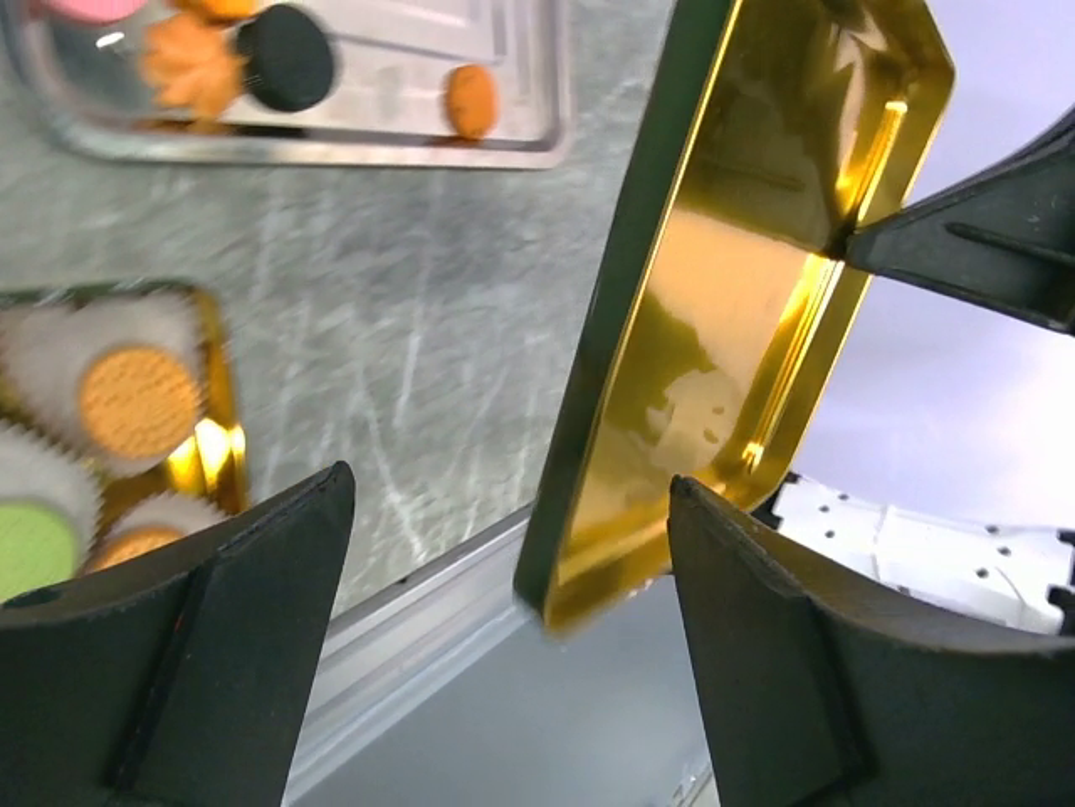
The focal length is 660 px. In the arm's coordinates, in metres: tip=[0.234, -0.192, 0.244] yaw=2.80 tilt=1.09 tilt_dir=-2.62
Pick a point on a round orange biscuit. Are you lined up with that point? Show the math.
Round orange biscuit: at (140, 399)
Spot straight below the gripper: (143, 402)
Offset right in the picture: about -0.001 m
Offset up in the picture: about 0.002 m
Picture right, in the arm's axes = (cos(yaw), sin(yaw)) = (cos(2.80), sin(2.80)) = (-0.942, 0.335)
Picture up, in the arm's axes = (-sin(yaw), cos(yaw)) = (-0.335, -0.942)
Move = offset right * picture right + offset up * picture up = -0.001 * (-0.942, 0.335) + 0.002 * (-0.335, -0.942) = (0.000, -0.002) m
Target = tip + move = (0.234, -0.192) + (0.000, -0.002) = (0.234, -0.194) m
Distance to move = sqrt(0.000^2 + (-0.002)^2) = 0.002 m
Lined up (within 0.02 m)? 0.002 < 0.02, so yes
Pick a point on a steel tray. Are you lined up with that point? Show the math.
Steel tray: at (397, 46)
Spot straight below the gripper: (143, 402)
Offset right in the picture: about 0.151 m
Offset up in the picture: about 0.191 m
Picture right, in the arm's axes = (cos(yaw), sin(yaw)) = (cos(2.80), sin(2.80)) = (-0.942, 0.335)
Picture up, in the arm's axes = (-sin(yaw), cos(yaw)) = (-0.335, -0.942)
Move = offset right * picture right + offset up * picture up = 0.151 * (-0.942, 0.335) + 0.191 * (-0.335, -0.942) = (-0.206, -0.129) m
Target = tip + move = (0.234, -0.192) + (-0.206, -0.129) = (0.028, -0.321) m
Distance to move = sqrt((-0.206)^2 + (-0.129)^2) = 0.243 m
Lined up (within 0.02 m)? 0.243 >= 0.02, so no
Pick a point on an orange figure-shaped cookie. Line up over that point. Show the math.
Orange figure-shaped cookie: at (192, 68)
Spot straight below the gripper: (143, 402)
Offset right in the picture: about 0.031 m
Offset up in the picture: about 0.146 m
Picture right, in the arm's axes = (cos(yaw), sin(yaw)) = (cos(2.80), sin(2.80)) = (-0.942, 0.335)
Picture up, in the arm's axes = (-sin(yaw), cos(yaw)) = (-0.335, -0.942)
Move = offset right * picture right + offset up * picture up = 0.031 * (-0.942, 0.335) + 0.146 * (-0.335, -0.942) = (-0.078, -0.127) m
Target = tip + move = (0.234, -0.192) + (-0.078, -0.127) = (0.156, -0.319) m
Distance to move = sqrt((-0.078)^2 + (-0.127)^2) = 0.149 m
Lined up to begin with (within 0.02 m)? 0.149 >= 0.02, so no
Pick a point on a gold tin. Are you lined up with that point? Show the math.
Gold tin: at (793, 110)
Spot straight below the gripper: (143, 402)
Offset right in the picture: about 0.105 m
Offset up in the picture: about 0.102 m
Picture right, in the arm's axes = (cos(yaw), sin(yaw)) = (cos(2.80), sin(2.80)) = (-0.942, 0.335)
Picture up, in the arm's axes = (-sin(yaw), cos(yaw)) = (-0.335, -0.942)
Move = offset right * picture right + offset up * picture up = 0.105 * (-0.942, 0.335) + 0.102 * (-0.335, -0.942) = (-0.133, -0.061) m
Target = tip + move = (0.234, -0.192) + (-0.133, -0.061) = (0.101, -0.253) m
Distance to move = sqrt((-0.133)^2 + (-0.061)^2) = 0.146 m
Lined up (within 0.02 m)? 0.146 >= 0.02, so no
